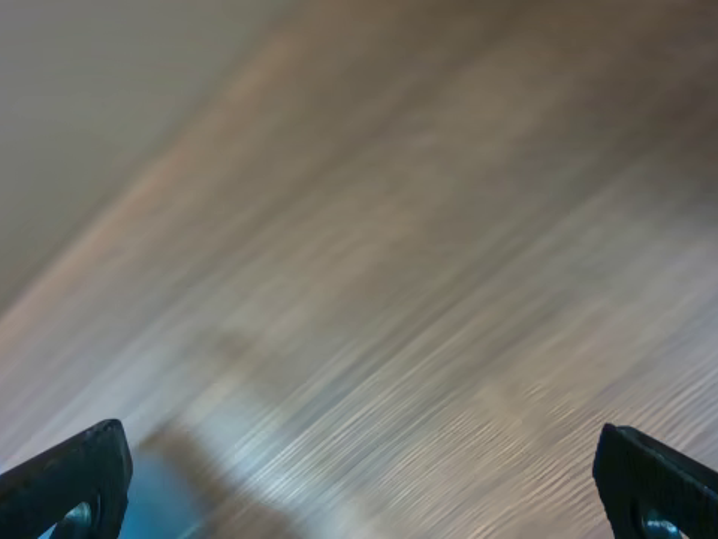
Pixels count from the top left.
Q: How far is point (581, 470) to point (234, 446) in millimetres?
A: 221 mm
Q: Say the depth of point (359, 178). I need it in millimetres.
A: 332 mm
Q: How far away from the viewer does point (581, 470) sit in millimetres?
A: 278 mm
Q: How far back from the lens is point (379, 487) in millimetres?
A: 305 mm
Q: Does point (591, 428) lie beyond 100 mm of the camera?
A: Yes
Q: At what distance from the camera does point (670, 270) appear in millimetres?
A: 279 mm
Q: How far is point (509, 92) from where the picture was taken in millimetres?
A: 315 mm
